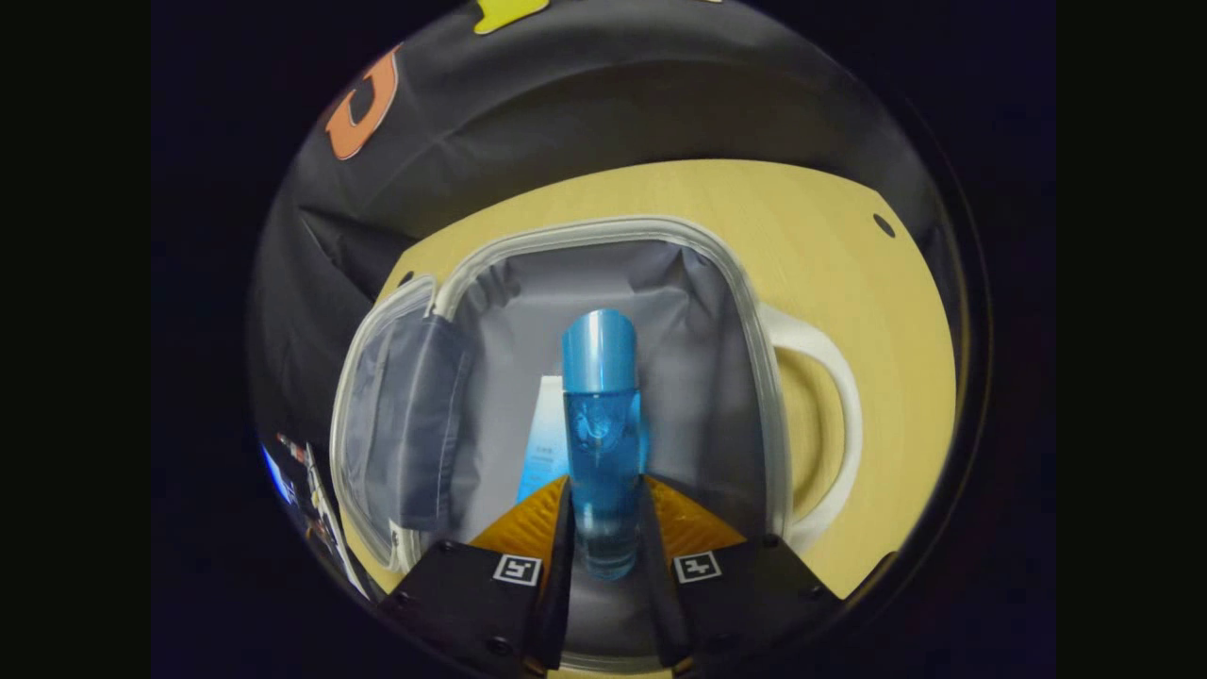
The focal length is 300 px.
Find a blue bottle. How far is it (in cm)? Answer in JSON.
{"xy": [601, 338], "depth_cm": 13.5}
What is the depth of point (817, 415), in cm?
18.2
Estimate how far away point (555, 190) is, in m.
0.446
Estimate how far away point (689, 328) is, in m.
0.212
